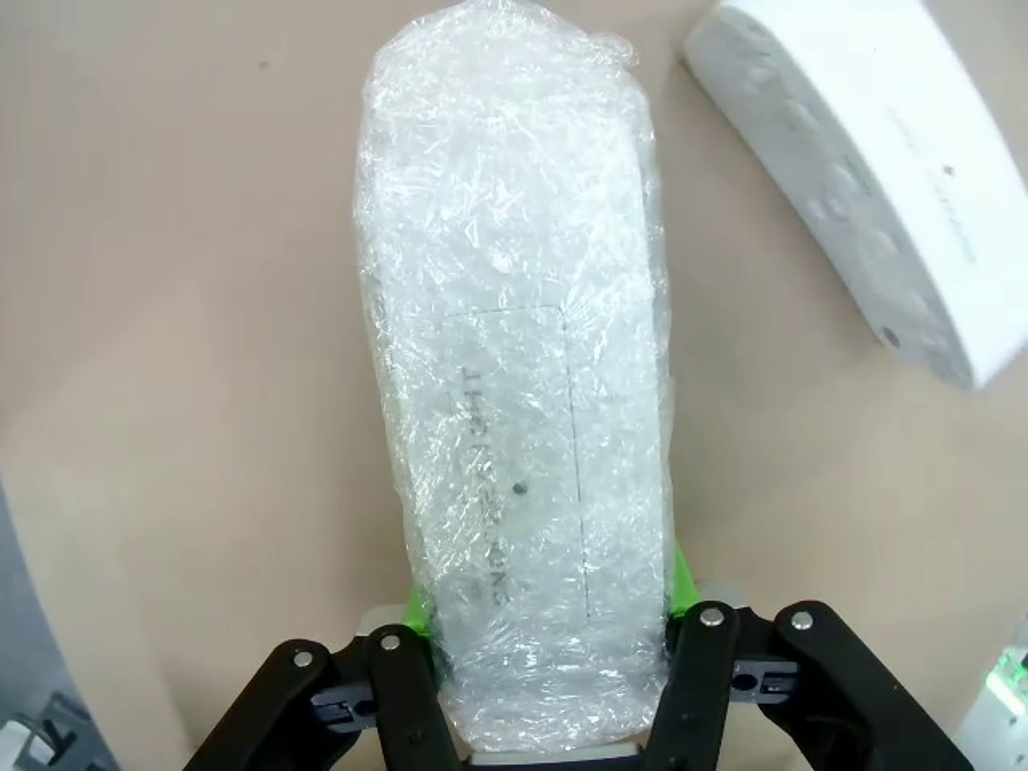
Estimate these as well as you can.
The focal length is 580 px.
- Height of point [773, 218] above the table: 0.000 m
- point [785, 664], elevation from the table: 0.121 m
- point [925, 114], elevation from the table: 0.070 m
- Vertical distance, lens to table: 0.195 m
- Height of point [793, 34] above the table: 0.069 m
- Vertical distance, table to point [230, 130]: 0.000 m
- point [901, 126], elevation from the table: 0.070 m
